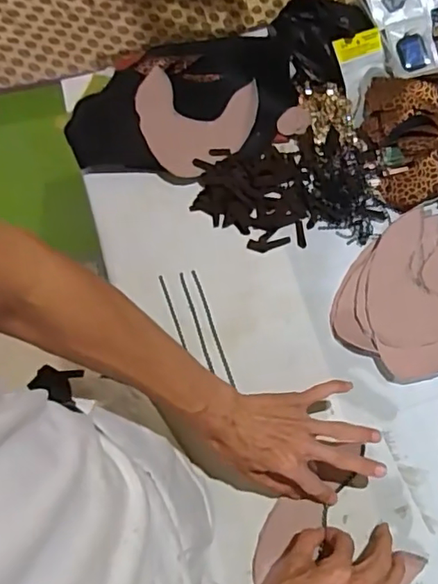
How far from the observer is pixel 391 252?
65.8cm

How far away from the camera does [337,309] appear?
0.668m

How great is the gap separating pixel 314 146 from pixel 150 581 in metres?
0.559

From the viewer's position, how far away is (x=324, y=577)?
1.638 ft

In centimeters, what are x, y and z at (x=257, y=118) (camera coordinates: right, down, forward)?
(6.5, -24.9, 76.6)

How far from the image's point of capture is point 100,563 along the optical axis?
0.352 metres

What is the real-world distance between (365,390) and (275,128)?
388 mm

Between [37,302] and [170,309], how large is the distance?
32.1 cm

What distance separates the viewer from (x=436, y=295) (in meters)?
0.633

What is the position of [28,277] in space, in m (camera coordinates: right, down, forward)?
(-0.116, -0.011, 0.394)

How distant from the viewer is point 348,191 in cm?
71.2

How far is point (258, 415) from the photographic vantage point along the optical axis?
55.8 centimetres

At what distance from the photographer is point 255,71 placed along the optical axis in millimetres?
769

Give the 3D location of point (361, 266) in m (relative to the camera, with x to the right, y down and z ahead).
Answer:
(0.193, -0.034, 0.678)

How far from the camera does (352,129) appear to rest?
722mm
